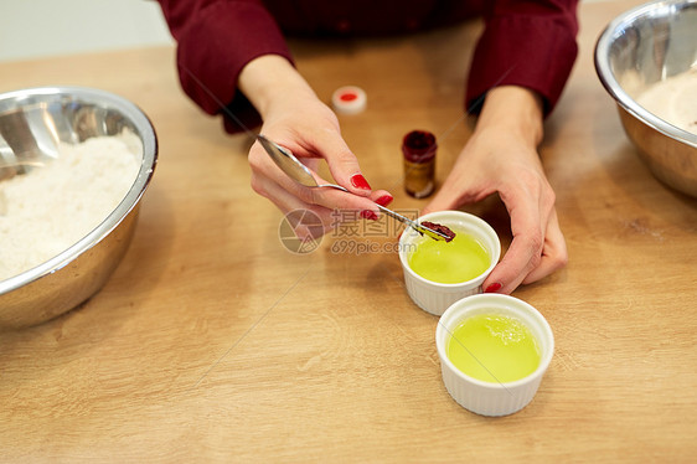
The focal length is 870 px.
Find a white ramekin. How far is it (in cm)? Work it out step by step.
Pixel: (490, 390)
Opposite edges: (491, 414), (495, 293)
Span in pixels = √((495 - 491)² + (414 - 293)²) = 121 px
Physical span ≈ 8.7 cm
Distance from the camera = focal length × physical span / span in pixels = 870 × 8.7 / 121 = 62.6 cm
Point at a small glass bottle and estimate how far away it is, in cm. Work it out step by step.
Pixel: (419, 163)
Opposite edges: (419, 130), (419, 197)
Span in pixels = 197 - 130 = 67 px
Physical span ≈ 6.0 cm
Distance from the camera = focal length × physical span / span in pixels = 870 × 6.0 / 67 = 77.9 cm
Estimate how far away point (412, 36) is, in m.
0.998
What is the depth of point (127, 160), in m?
0.767
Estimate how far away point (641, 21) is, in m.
0.799
